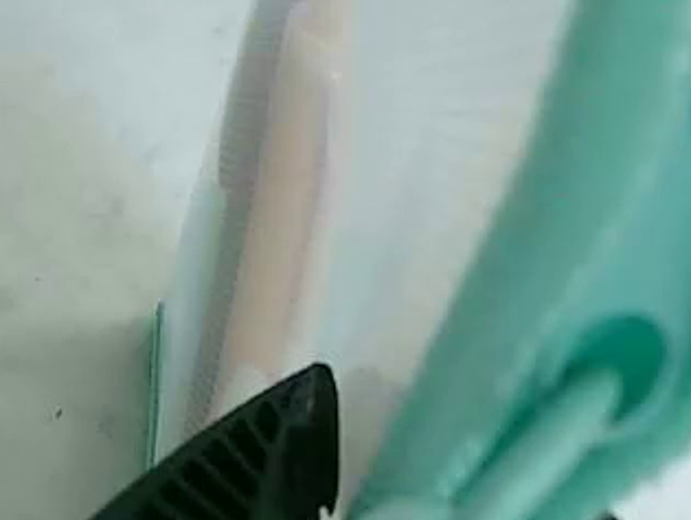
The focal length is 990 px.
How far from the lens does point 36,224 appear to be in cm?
26.4

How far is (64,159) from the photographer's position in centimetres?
27.6

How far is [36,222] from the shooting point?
264 mm

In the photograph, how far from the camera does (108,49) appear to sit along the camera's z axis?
30.0 cm

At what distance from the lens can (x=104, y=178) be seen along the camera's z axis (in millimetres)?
276

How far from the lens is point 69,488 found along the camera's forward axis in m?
0.230

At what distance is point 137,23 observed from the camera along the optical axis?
309 millimetres

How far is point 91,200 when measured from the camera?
10.70 inches

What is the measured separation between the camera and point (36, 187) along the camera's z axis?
0.883 ft
